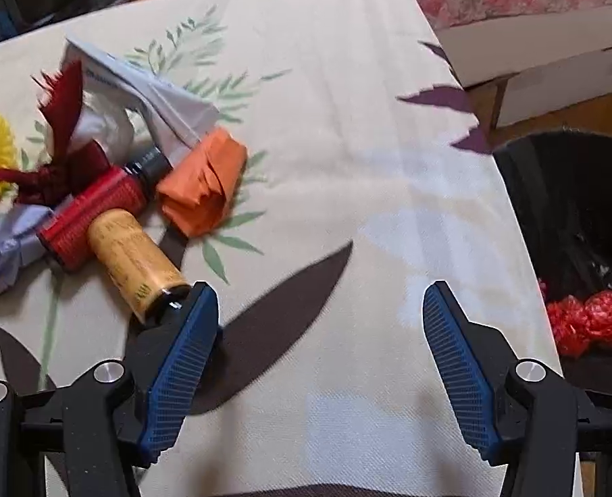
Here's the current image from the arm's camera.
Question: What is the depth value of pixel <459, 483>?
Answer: 116 millimetres.

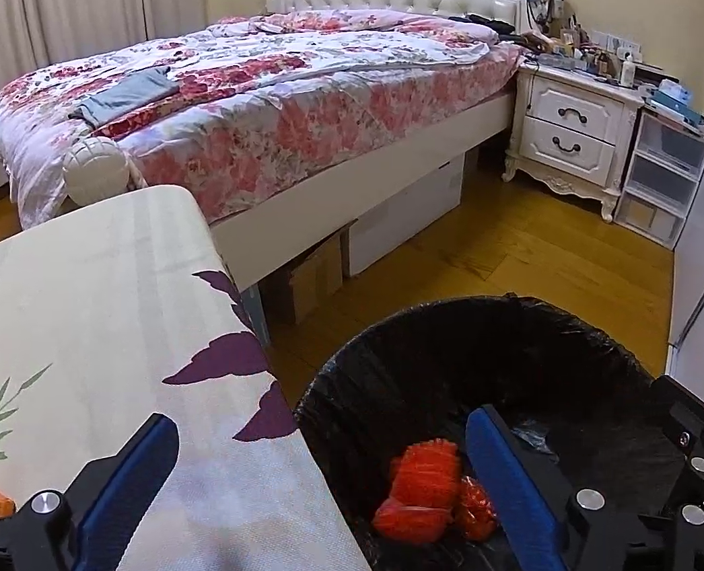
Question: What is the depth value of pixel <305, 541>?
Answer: 121 millimetres.

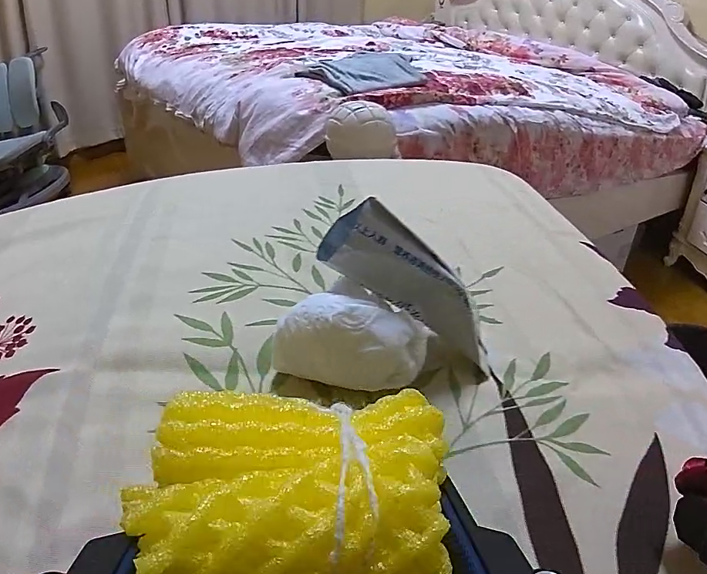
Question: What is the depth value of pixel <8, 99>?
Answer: 1750 millimetres.

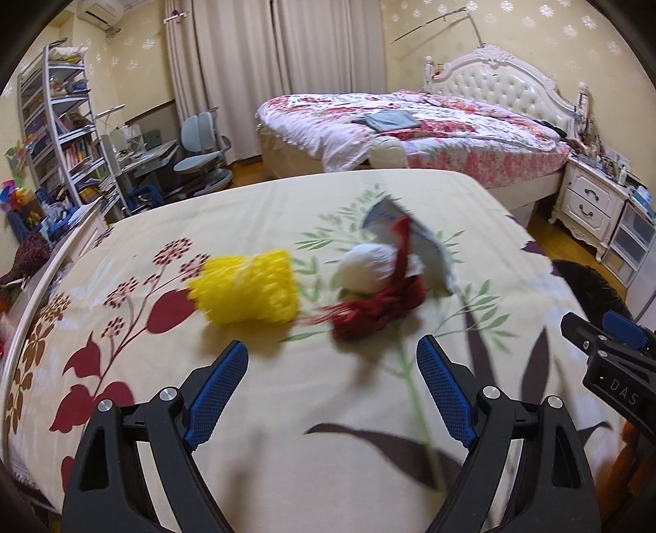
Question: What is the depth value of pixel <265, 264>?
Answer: 157 millimetres.

